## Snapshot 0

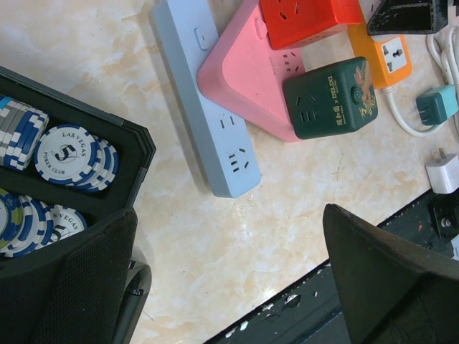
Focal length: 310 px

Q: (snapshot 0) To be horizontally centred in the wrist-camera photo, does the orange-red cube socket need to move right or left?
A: Left
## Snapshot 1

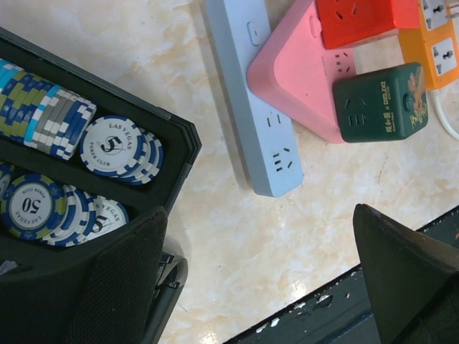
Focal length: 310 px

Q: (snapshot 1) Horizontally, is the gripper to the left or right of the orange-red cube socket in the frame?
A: Left
